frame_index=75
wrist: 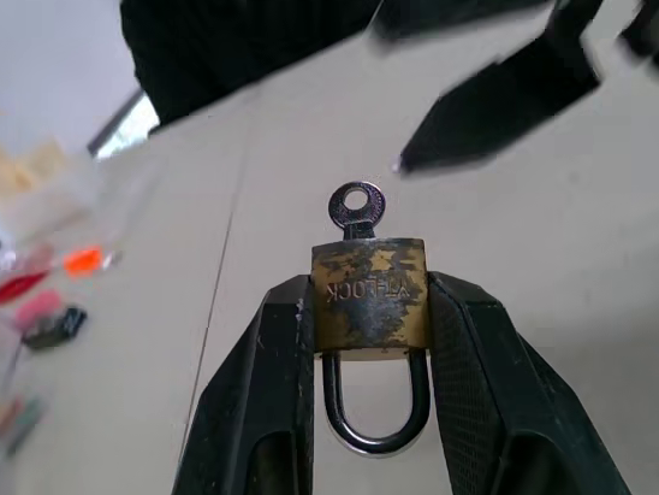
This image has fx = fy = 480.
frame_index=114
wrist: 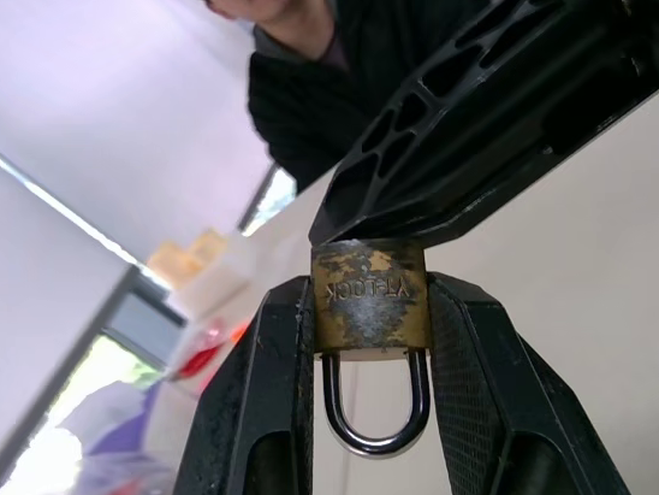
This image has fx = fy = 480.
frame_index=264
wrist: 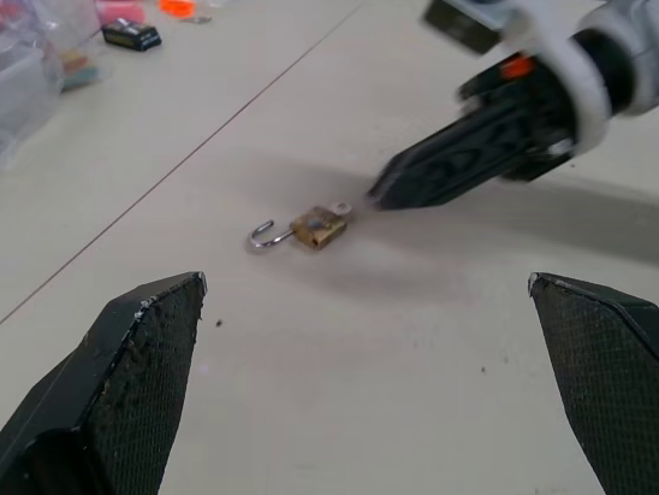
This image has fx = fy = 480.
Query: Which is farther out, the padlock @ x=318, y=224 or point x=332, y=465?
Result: the padlock @ x=318, y=224
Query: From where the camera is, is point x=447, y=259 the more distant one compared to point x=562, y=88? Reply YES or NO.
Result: YES
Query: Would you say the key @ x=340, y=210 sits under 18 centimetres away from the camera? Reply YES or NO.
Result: NO
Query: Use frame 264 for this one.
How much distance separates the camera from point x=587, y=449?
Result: about 8.1 centimetres
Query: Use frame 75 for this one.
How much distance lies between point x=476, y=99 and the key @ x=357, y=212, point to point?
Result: about 5.5 centimetres
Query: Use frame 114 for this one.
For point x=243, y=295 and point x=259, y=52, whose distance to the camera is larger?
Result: point x=259, y=52
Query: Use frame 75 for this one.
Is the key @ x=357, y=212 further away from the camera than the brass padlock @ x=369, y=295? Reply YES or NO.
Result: YES
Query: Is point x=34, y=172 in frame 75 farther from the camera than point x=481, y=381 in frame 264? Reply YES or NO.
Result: YES
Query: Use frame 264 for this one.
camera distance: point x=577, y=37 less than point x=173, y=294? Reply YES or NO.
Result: NO
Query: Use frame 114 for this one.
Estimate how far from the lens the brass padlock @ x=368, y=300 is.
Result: about 9.2 centimetres
